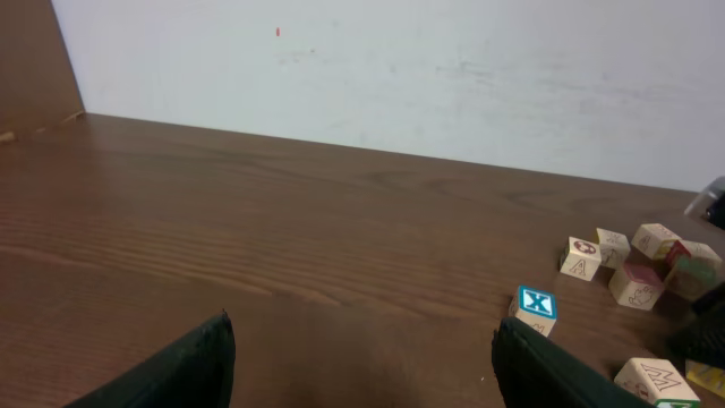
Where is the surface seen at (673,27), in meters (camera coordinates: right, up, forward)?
(0.409, 0.235, 0.484)

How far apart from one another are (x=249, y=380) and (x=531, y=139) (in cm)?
52.4

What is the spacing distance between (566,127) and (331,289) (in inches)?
17.91

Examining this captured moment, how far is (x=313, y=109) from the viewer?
598 millimetres

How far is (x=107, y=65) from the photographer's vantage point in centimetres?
60.2

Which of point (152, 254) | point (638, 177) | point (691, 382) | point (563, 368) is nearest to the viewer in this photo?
point (563, 368)

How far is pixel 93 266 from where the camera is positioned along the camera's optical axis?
334 mm

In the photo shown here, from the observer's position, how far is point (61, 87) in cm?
59.4

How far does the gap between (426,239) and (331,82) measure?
30.4cm

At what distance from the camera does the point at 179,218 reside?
0.409 m

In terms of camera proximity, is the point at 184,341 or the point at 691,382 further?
the point at 691,382

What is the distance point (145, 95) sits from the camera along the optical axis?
62.1 centimetres

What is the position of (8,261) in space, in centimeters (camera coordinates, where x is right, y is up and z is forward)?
(-32.3, -5.1, 32.9)

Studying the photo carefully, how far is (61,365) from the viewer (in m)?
0.251

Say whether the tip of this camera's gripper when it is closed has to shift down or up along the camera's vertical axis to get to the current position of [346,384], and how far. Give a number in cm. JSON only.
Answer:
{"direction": "down", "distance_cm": 9.3}

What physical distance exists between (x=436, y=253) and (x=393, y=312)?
10.0cm

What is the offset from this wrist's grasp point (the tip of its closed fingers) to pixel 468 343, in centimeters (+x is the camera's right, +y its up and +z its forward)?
(8.4, -8.0, 20.3)

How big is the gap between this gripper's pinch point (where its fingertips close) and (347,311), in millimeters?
228

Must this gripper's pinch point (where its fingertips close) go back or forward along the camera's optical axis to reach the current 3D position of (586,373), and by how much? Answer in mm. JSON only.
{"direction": "back", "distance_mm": 31}

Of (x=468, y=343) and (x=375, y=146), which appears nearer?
(x=468, y=343)

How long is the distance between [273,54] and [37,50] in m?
0.352

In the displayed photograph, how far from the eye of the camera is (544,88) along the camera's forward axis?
1.774 feet

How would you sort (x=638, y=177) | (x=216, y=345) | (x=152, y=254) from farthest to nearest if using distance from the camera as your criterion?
1. (x=638, y=177)
2. (x=152, y=254)
3. (x=216, y=345)

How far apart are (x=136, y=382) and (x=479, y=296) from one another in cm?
32.4

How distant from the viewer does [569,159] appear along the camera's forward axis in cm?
58.9

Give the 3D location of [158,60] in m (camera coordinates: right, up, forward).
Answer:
(-0.335, 0.232, 0.588)

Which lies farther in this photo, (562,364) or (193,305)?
(193,305)
